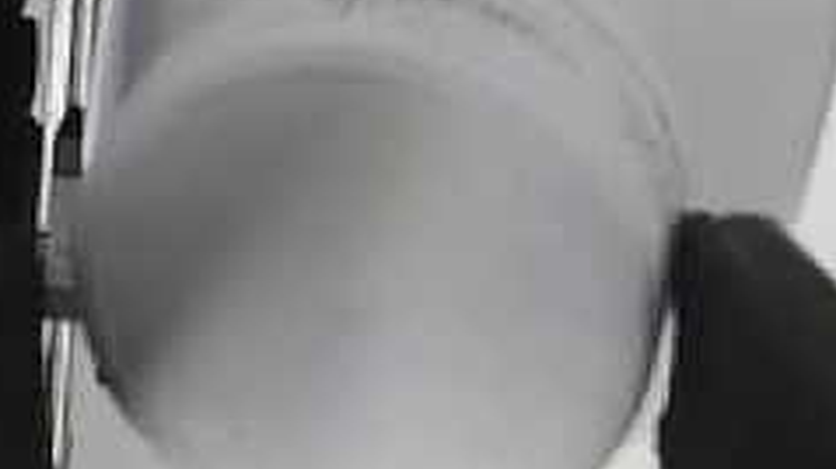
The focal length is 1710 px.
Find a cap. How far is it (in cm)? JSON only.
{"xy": [369, 306], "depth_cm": 10.9}
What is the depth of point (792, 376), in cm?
9.5
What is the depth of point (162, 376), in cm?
11.5
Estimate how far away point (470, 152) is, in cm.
10.5
